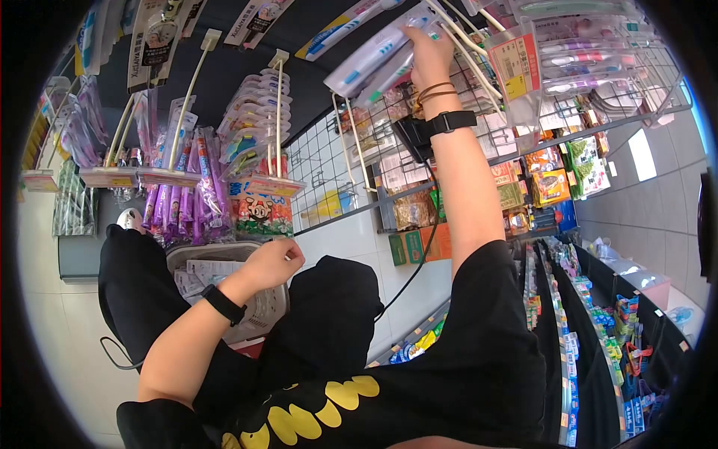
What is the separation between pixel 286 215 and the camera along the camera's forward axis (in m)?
0.644

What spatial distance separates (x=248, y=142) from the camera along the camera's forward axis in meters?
0.348

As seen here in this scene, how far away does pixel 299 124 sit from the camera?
68.2cm

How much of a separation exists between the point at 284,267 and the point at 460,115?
0.306m

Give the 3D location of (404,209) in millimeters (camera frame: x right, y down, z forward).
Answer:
(265, -97, 1555)

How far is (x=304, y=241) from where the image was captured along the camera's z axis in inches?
74.61

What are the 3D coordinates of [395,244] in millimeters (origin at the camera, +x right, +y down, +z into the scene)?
(207, 140, 1587)

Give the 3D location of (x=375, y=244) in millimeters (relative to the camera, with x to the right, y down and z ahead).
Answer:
(67, 139, 1561)

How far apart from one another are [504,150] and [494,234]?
0.211 meters

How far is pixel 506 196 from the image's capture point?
1146 millimetres

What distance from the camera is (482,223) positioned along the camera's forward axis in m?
0.247

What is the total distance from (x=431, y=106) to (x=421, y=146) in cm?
5.8

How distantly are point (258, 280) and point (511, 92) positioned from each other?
0.329 metres

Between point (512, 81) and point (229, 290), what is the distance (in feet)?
1.147

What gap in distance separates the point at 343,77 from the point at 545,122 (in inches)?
14.08

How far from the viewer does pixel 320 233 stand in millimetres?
1766

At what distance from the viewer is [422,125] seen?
11.20 inches

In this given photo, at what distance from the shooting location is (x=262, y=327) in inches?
22.33
